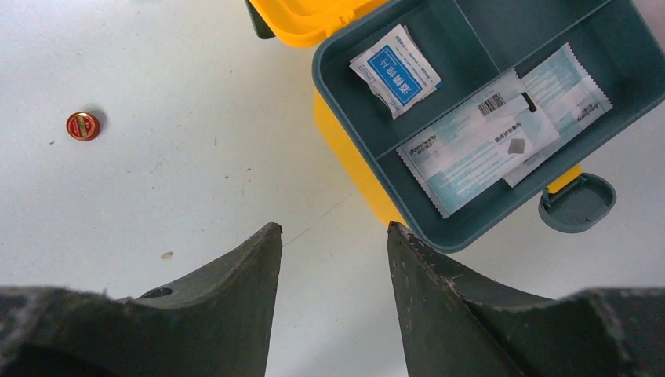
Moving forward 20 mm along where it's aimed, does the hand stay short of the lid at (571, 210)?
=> yes
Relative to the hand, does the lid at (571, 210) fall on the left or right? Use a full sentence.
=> From the hand's current position, the lid at (571, 210) is to the right.
